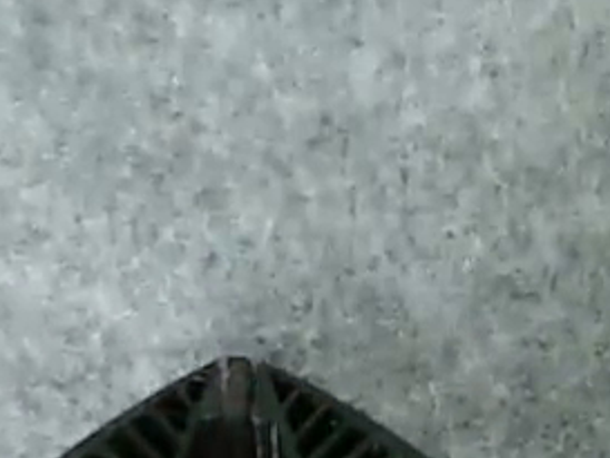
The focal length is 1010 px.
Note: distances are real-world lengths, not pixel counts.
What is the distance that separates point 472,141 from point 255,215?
0.028 m

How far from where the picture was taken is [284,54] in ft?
0.420

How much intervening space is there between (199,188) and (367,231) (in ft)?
0.072

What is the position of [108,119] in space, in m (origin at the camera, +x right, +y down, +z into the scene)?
(-0.025, -0.014, 0.129)

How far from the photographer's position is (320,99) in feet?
0.418

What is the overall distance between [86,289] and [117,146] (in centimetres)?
1.9

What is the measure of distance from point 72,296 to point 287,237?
0.028 meters

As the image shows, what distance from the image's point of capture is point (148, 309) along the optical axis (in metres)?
0.128

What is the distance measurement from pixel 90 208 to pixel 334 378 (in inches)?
1.49

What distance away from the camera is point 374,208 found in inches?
4.98

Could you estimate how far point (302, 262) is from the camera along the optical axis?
5.00 inches

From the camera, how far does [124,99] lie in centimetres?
12.9

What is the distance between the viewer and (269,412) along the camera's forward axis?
11.3 cm

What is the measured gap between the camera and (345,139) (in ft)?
0.417

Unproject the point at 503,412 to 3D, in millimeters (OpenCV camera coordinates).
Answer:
(24, 22, 121)

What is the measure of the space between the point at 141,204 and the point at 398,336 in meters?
0.036

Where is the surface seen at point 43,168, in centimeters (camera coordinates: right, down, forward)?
(-3.4, -0.8, 13.0)

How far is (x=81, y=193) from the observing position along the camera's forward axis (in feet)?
0.425
